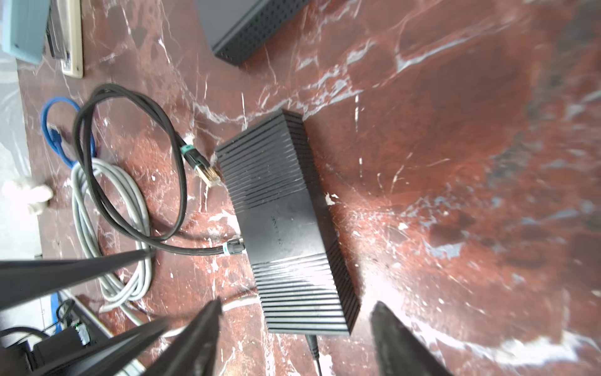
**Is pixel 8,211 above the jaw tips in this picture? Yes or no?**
Yes

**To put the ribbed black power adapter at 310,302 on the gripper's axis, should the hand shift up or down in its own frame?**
Down

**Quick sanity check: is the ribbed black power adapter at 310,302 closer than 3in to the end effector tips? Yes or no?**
Yes

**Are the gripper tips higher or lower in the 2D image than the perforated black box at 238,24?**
Lower

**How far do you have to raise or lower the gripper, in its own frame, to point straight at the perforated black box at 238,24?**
Up 4.6in

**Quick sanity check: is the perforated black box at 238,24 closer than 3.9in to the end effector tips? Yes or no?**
No

